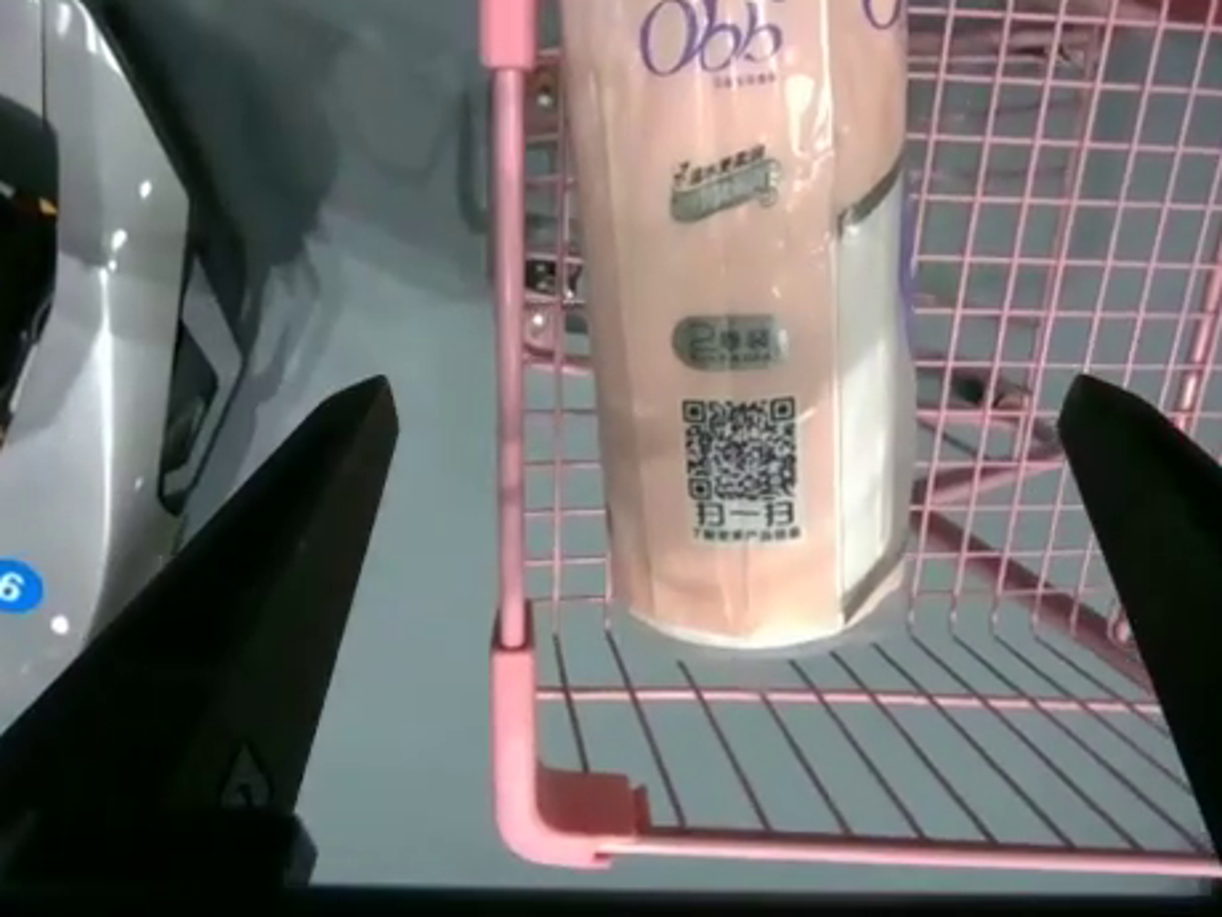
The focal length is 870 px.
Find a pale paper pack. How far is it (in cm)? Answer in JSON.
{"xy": [731, 54], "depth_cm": 17.5}
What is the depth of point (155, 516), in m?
0.696
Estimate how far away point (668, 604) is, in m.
0.231
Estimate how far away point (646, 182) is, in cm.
18.9
